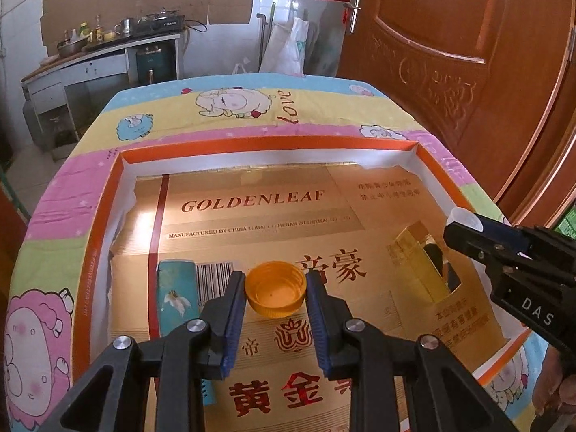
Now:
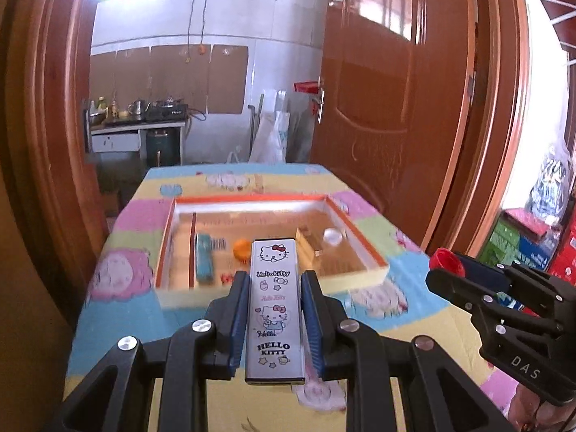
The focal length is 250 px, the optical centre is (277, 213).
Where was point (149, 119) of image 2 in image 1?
[137, 34]
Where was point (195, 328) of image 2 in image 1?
on the gripper
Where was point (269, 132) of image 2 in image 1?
[283, 42]
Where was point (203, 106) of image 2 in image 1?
[203, 17]
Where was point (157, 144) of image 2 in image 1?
[149, 62]
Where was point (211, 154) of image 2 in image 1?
[214, 69]
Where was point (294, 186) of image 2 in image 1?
[345, 113]
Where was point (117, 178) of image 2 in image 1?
hidden
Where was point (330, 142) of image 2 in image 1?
[367, 57]
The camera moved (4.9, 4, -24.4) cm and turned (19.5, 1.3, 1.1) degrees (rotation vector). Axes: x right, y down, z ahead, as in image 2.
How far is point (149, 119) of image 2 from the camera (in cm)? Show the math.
Match in image 1: (137, 34)
Lens distortion: too large to triangulate
Estimated depth ≈ 153.9 cm
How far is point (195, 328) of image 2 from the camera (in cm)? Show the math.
Match in image 1: it moves with the camera, so can't triangulate
Estimated depth ≈ 7.7 cm
